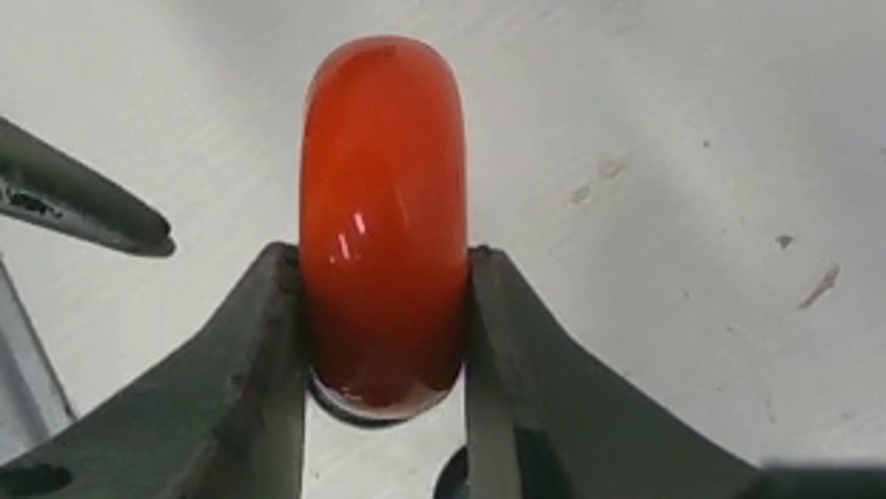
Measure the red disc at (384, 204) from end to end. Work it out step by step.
Physical size ≈ 4.8 cm
Opposite edges: (384, 38), (384, 420)
Apparent size = 420 − 38 = 382 px
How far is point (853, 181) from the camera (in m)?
0.313
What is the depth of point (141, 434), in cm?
8.3
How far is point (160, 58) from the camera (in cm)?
38.7
